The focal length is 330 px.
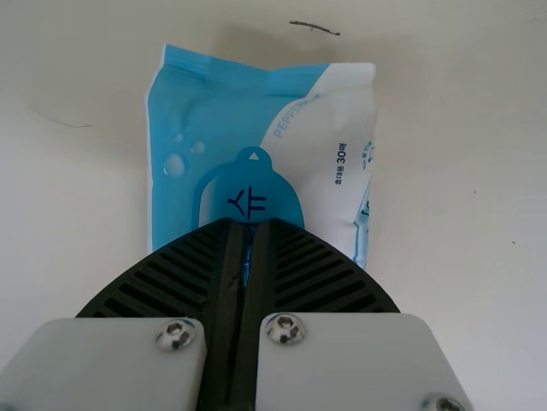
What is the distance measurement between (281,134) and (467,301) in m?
0.131

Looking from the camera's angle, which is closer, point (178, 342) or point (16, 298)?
point (178, 342)

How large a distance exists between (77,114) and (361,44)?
0.128m

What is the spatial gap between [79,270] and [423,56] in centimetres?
18.9

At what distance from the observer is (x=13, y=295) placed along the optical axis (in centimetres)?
16.9

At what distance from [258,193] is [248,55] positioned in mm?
62

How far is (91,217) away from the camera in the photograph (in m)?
0.159

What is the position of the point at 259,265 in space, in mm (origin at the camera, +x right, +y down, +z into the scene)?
(-4, 19, 96)

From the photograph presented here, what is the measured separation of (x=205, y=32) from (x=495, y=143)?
137 mm

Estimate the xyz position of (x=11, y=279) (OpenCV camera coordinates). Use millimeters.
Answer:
(-132, 40, 167)

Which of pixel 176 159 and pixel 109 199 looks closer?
pixel 176 159

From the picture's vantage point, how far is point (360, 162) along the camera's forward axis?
0.120m

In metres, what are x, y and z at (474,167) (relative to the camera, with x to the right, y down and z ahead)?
(0.093, -0.015, 0.152)

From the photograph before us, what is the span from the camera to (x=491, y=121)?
148mm

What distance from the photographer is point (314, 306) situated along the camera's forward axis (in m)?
0.083

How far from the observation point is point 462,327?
17.2cm

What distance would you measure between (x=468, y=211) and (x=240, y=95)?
119 millimetres

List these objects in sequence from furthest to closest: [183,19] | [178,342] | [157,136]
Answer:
[183,19] > [157,136] > [178,342]

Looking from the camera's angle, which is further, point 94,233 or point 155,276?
point 94,233

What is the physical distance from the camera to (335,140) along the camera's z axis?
11.8 cm

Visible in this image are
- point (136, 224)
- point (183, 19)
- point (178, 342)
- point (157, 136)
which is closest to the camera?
point (178, 342)

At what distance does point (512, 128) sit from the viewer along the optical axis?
148 millimetres

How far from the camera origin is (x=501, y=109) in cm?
14.6
